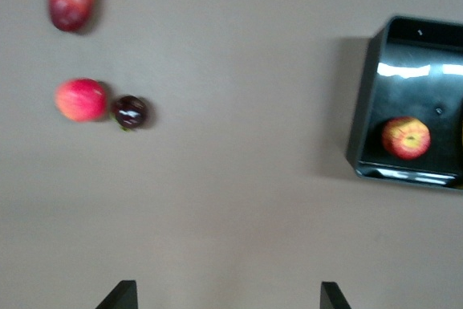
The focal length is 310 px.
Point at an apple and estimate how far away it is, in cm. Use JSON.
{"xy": [404, 136], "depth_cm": 51.2}
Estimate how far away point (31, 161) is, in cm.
61.9
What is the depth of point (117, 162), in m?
0.612
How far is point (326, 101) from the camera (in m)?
0.569
